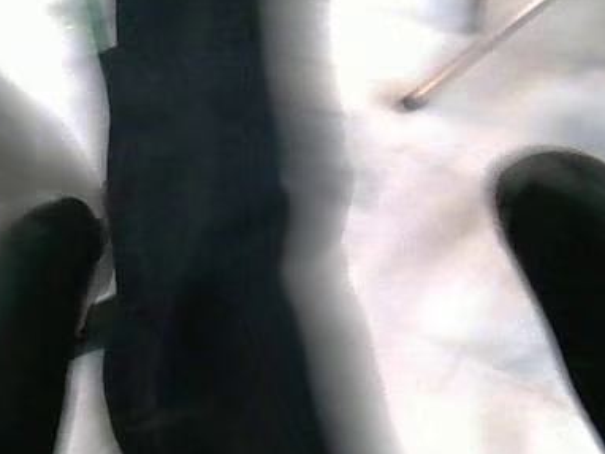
What depth does the camera see point (433, 271) at?
A. 96.7cm B. 44.3cm
A. 96.7cm
What depth does the camera see point (570, 109) at?
A. 110.2cm B. 200.9cm
A. 110.2cm
What depth does the camera see point (436, 143) at?
A. 30.9cm B. 105.5cm C. 57.1cm D. 194.9cm
B. 105.5cm
What depth does the camera see point (499, 412) at?
A. 46.1cm B. 89.2cm C. 23.8cm D. 172.9cm
B. 89.2cm
